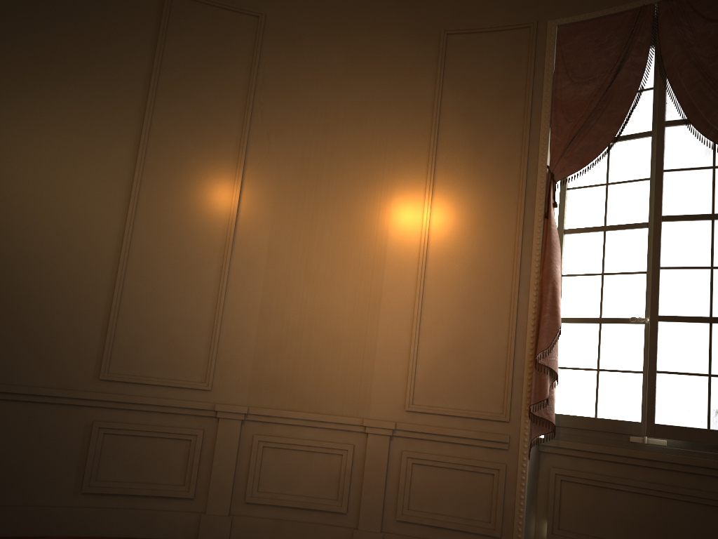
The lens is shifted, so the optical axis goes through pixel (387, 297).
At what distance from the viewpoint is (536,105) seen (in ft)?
14.1

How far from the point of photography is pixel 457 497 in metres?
4.02

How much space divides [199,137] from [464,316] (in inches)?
89.1

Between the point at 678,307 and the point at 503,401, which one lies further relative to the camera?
the point at 503,401

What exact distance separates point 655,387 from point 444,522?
155 centimetres

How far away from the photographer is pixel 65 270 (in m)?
4.01

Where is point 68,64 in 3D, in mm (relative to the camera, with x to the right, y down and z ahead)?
(-2116, -1545, 4121)

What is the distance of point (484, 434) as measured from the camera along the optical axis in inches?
157

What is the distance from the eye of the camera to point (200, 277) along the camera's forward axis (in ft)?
14.2

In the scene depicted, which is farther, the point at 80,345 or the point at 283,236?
the point at 283,236

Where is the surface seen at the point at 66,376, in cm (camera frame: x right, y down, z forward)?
(-204, 50, 396)

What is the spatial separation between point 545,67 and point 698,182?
1.32 meters

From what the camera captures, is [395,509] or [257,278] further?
[257,278]

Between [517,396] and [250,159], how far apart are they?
8.20 ft

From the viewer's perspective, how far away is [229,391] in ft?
13.9

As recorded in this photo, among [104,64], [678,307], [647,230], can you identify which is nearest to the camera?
[678,307]

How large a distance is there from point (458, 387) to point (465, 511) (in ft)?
2.58

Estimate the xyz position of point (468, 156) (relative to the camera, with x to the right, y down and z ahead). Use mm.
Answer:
(575, -1008, 4416)

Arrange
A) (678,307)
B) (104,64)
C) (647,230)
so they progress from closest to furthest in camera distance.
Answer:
(678,307)
(647,230)
(104,64)

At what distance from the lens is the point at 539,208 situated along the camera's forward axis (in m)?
4.15

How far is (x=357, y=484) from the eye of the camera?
4.17 m

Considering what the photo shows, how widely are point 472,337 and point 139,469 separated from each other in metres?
2.36

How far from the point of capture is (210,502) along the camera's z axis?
4.09 meters
